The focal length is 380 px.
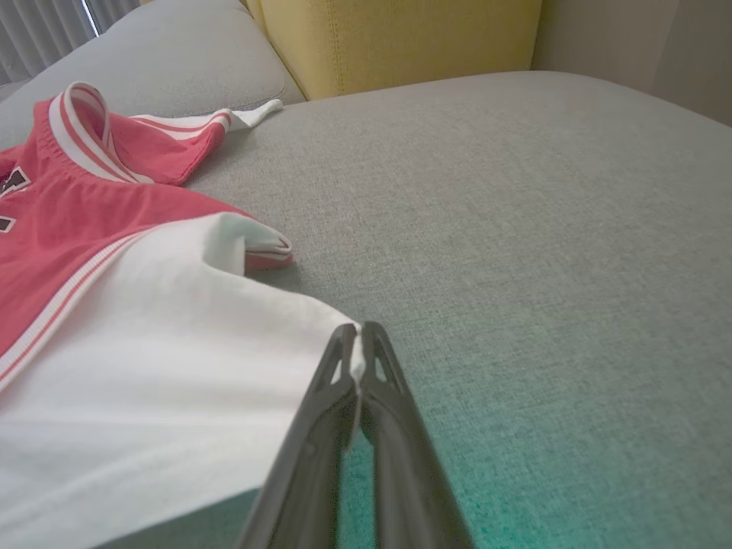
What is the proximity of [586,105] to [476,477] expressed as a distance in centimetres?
30.5

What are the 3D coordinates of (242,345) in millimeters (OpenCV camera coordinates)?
(-38, 22, 113)

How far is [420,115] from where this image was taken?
0.985ft

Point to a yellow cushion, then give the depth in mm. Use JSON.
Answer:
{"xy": [392, 38], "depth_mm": 478}

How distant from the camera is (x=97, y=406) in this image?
108 mm

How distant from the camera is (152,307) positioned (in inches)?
4.78

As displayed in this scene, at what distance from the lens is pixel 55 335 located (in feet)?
0.405

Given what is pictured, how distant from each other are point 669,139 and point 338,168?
0.211 m

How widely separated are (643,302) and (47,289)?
228 mm

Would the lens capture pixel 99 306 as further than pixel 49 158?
No

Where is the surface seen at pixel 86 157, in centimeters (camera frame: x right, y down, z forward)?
(-14.2, -6.0, 18.8)

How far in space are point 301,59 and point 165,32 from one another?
52.3cm

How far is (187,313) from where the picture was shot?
0.388ft

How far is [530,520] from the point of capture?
0.098m

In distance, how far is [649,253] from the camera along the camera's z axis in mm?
165

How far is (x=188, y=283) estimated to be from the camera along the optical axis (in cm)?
12.0

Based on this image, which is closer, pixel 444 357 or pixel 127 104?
pixel 444 357

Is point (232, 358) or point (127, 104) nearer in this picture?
point (232, 358)
